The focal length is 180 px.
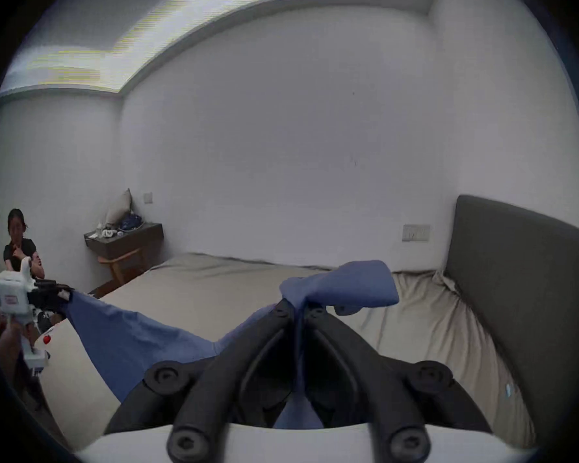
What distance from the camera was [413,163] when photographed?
0.814 meters

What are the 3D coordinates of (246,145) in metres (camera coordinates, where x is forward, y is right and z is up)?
(1.055, -0.271, 0.534)

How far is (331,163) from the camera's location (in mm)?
952

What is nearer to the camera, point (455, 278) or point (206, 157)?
point (455, 278)

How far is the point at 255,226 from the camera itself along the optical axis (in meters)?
1.192

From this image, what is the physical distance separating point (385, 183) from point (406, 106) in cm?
47.0

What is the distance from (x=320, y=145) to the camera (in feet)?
3.079

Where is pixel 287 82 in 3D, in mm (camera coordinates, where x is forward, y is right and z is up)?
(866, -23, 888)

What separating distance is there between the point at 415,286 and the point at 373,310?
13.19 inches

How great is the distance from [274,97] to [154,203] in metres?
1.416

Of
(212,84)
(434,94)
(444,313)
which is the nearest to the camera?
(444,313)

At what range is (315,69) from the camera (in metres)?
0.797

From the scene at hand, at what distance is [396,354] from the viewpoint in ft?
1.536

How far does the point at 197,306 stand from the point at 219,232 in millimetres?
632

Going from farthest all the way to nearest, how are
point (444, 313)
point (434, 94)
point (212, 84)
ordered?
point (212, 84), point (434, 94), point (444, 313)

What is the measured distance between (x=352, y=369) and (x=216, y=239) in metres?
1.392

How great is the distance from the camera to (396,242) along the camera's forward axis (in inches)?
37.96

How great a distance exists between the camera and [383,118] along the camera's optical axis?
0.790 metres

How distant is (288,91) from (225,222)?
94.9 centimetres

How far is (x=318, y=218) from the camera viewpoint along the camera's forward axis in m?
1.059

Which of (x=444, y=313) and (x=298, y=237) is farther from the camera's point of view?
(x=298, y=237)

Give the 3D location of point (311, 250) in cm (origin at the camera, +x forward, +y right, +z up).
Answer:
(113.1, 13.5, -11.9)
